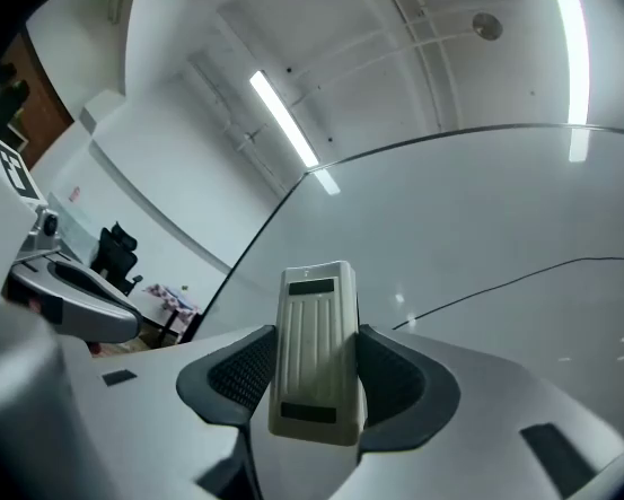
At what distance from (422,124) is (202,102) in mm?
3432

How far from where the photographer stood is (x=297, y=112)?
6.614 ft

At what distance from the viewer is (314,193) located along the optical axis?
1.485 feet

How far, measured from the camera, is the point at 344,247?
0.26 meters

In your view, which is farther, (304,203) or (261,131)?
(261,131)

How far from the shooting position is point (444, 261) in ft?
0.52

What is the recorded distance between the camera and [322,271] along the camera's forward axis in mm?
103

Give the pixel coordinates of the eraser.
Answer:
(317,352)

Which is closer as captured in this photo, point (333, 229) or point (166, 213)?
point (333, 229)

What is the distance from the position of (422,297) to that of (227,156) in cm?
338.5

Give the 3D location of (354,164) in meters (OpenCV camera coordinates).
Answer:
(0.118, -0.238, 0.426)

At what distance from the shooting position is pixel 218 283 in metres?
2.81

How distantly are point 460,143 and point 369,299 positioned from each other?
35.8 centimetres

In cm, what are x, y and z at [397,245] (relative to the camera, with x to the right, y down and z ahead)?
(11.3, -0.5, 20.7)

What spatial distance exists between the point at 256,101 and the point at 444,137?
2.83m

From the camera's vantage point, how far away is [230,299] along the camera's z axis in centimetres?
36.5

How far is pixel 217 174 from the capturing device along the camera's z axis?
2523mm

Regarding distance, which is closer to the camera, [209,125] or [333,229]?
[333,229]
